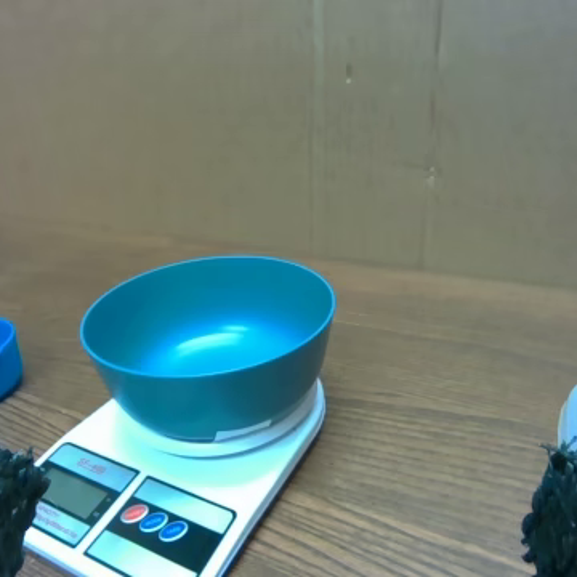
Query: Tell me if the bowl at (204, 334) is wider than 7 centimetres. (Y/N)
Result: Y
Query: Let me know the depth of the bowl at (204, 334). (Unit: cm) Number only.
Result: 42.1
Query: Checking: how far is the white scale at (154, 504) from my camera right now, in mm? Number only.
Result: 302
